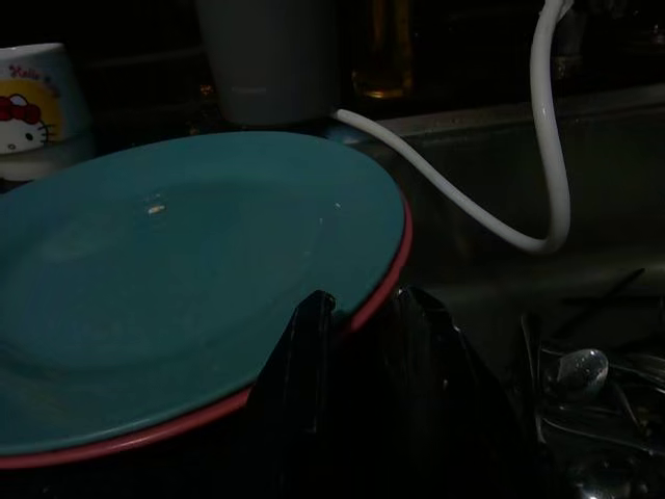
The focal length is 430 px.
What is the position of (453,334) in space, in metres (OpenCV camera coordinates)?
(0.024, 0.017, 0.083)

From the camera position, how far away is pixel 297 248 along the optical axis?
0.18 m

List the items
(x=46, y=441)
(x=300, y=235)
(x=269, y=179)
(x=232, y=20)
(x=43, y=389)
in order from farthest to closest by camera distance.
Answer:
(x=232, y=20) > (x=269, y=179) > (x=300, y=235) > (x=43, y=389) > (x=46, y=441)

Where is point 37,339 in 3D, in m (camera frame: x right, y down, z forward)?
(-0.111, 0.035, 0.159)

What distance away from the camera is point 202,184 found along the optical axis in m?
0.25

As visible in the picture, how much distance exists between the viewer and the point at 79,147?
1.056ft

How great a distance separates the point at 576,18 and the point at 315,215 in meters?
0.38

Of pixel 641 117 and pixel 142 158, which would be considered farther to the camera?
pixel 641 117

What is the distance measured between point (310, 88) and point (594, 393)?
1.207 ft

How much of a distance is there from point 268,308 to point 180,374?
40mm

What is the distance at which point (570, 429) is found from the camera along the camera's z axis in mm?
356

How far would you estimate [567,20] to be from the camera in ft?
1.32

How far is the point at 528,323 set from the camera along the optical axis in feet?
1.45

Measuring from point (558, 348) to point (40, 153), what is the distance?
485 millimetres

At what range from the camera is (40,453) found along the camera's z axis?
0.09 meters

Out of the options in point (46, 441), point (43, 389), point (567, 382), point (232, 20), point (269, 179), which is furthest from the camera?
point (567, 382)

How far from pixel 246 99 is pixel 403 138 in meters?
0.14

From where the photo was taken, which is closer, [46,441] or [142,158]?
[46,441]

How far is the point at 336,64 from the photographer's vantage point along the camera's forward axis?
0.36m

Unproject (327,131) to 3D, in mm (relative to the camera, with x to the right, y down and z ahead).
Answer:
(-4, -103, 380)

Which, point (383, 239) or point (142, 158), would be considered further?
point (142, 158)

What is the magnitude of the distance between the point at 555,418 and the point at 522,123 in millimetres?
268

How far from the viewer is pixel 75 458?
0.294 ft
